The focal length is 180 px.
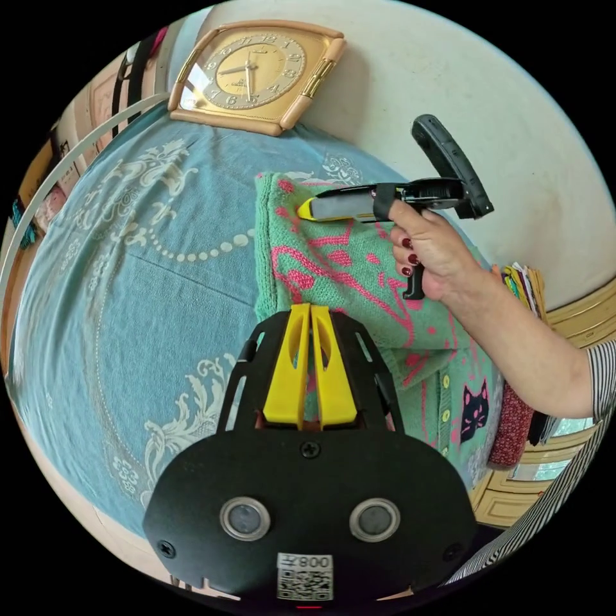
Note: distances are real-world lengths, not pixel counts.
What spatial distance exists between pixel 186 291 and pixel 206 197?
203mm

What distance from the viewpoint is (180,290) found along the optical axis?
23.7 cm

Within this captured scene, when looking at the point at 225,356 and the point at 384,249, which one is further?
the point at 384,249

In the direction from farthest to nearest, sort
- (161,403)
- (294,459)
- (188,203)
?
(188,203), (161,403), (294,459)

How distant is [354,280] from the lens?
301 mm

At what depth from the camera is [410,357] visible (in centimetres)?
32.0

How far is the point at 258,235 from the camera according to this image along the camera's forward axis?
25.6cm

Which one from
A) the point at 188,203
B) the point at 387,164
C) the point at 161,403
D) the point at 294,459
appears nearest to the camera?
the point at 294,459

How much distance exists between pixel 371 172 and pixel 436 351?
23.80 inches

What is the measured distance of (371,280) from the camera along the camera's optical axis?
31.0cm

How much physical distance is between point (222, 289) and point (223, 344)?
0.281 ft

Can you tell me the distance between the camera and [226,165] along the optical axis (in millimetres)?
313

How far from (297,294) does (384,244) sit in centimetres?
23.7

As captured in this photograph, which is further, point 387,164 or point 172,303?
point 387,164

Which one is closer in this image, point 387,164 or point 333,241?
point 333,241

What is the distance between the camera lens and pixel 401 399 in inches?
12.23

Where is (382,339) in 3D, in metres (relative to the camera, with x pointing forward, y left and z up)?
(0.278, -0.117, -0.041)

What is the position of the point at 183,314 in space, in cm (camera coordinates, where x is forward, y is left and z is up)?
(23.2, 19.1, -0.2)

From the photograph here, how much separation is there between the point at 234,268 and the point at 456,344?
498mm

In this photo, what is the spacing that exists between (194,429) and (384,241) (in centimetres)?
48.1

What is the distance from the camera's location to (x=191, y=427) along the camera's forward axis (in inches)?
7.71

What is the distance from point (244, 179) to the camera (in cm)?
32.1

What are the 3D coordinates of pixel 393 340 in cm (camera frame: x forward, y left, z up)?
(28.3, -14.1, -4.5)
